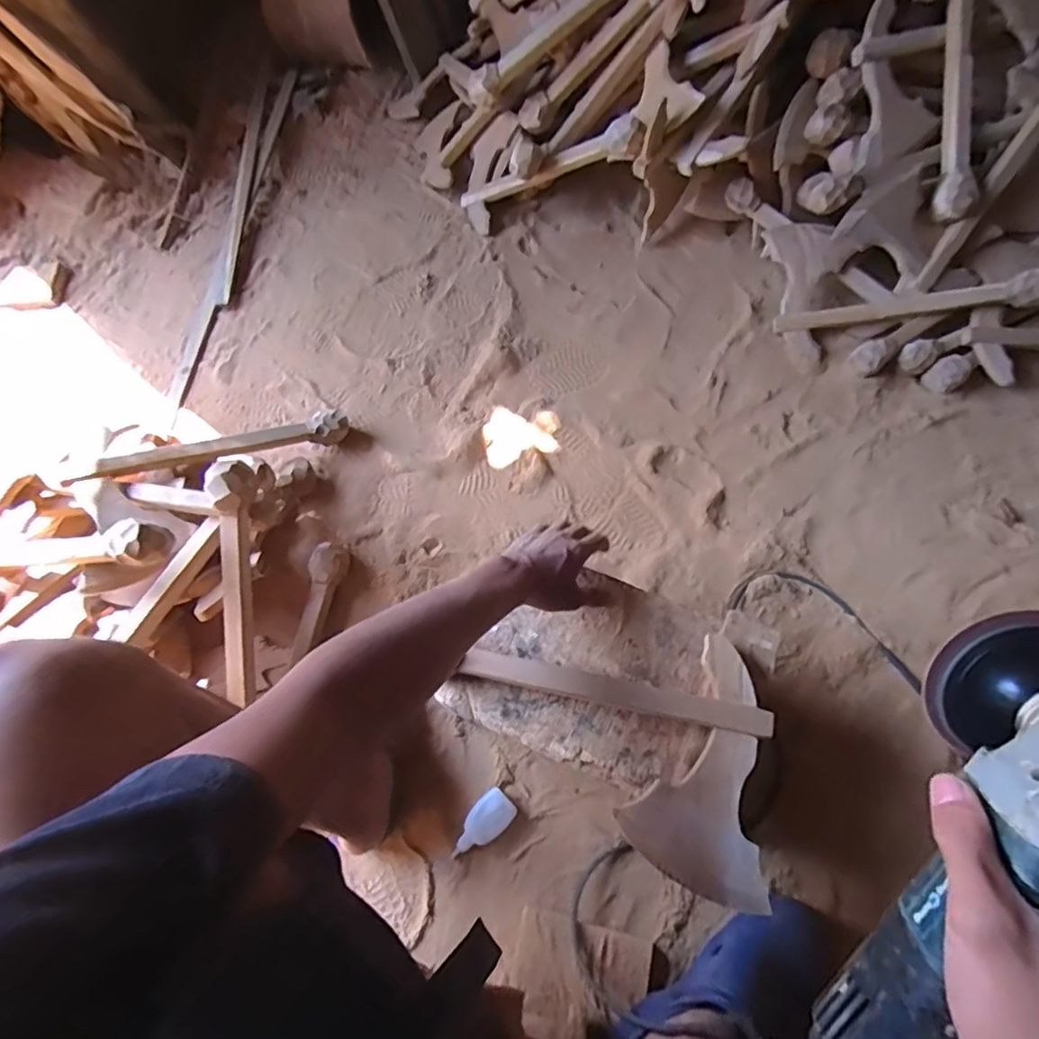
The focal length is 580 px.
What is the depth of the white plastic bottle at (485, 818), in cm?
71.7
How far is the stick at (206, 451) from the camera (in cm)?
85.5
